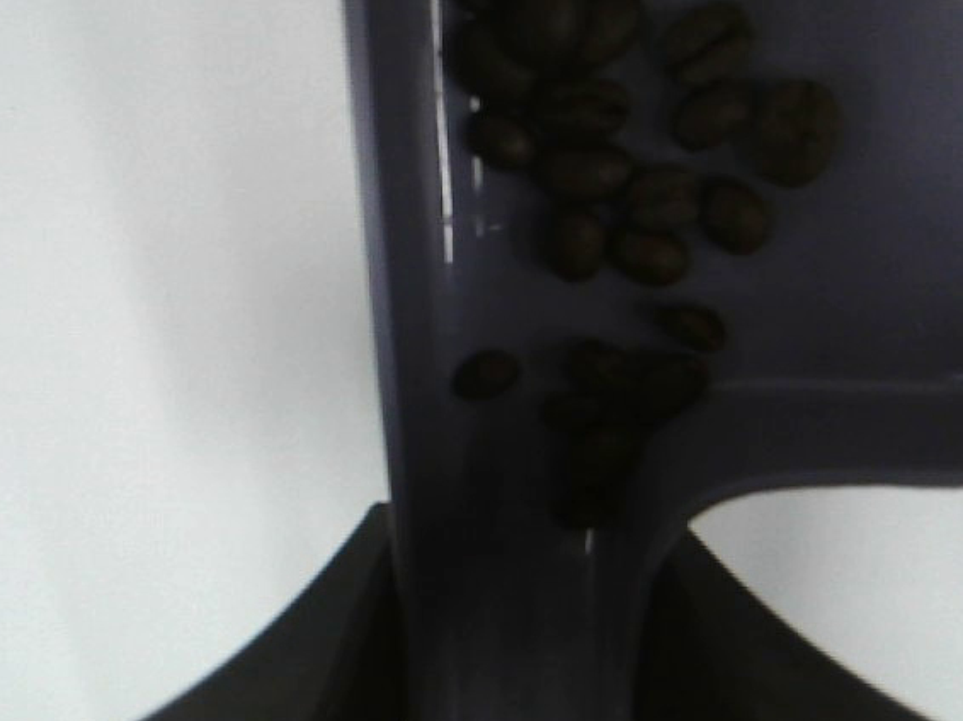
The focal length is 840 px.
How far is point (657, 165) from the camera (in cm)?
11.5
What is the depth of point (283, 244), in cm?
17.2
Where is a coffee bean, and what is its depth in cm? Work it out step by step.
Pixel: (708, 45)
Edge pixels: (665, 59), (752, 28)
Size in pixels = √((752 - 665)² + (59 - 28)²) = 92 px
Actual size ≈ 1.2 cm
Distance from the camera = focal length × actual size / size in pixels = 840 × 1.2 / 92 = 11.0 cm
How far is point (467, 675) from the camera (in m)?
0.14
